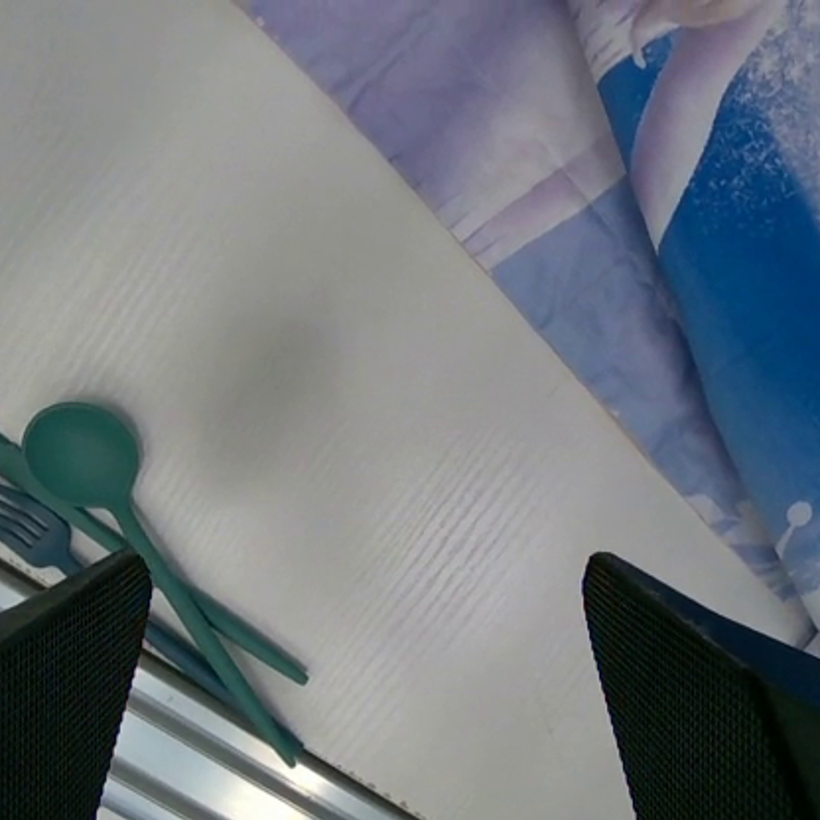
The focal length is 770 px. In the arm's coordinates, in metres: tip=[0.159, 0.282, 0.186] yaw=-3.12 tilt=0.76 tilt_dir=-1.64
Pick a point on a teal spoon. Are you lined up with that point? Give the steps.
Teal spoon: at (81, 452)
Where the gripper would land if lowered straight down: (329, 468)
Gap right in the image ≈ -0.095 m
Gap up in the image ≈ 0.007 m
Image right, in the arm's axes = (cos(yaw), sin(yaw)) = (cos(-3.12), sin(-3.12)) = (-1.000, -0.022)
Image up, in the arm's axes = (-sin(yaw), cos(yaw)) = (0.022, -1.000)
Move = gap right · image right + gap up · image up = -0.095 · (-1.000, -0.022) + 0.007 · (0.022, -1.000) = (0.095, -0.005) m
Goal = tip + move = (0.159, 0.282) + (0.095, -0.005) = (0.254, 0.277) m
Length of the move = √(0.095² + (-0.005)²) = 0.095 m
Lined up (within 0.02 m)? 0.095 ≥ 0.02, so no
